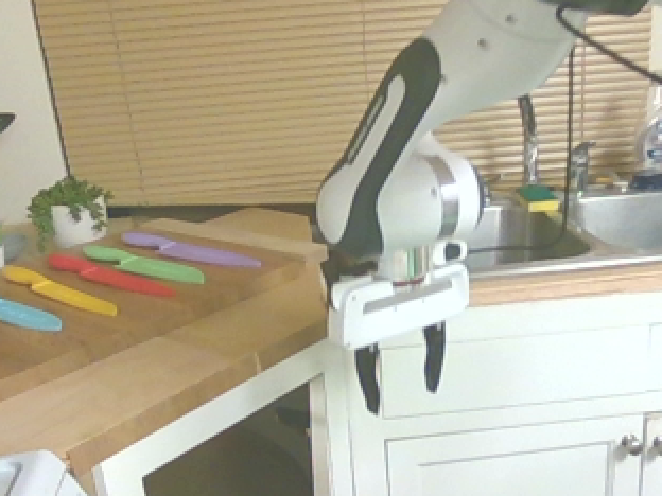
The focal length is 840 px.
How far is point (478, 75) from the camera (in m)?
0.70
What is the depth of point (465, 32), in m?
0.69
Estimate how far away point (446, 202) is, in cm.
86.2
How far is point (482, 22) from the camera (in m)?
0.67
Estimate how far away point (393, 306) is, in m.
1.00
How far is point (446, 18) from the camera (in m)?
0.71
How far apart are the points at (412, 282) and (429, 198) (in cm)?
16.3
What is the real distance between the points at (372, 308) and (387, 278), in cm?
3.9
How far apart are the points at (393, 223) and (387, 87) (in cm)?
14.6
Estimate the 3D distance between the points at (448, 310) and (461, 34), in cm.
43.2
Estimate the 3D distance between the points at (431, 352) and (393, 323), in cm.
8.8
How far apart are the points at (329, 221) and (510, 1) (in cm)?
28.9
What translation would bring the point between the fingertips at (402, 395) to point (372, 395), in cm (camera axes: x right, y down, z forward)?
-3.9, -0.3, -3.5
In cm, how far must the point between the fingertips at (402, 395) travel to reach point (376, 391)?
5.6
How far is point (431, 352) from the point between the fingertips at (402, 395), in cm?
6.6
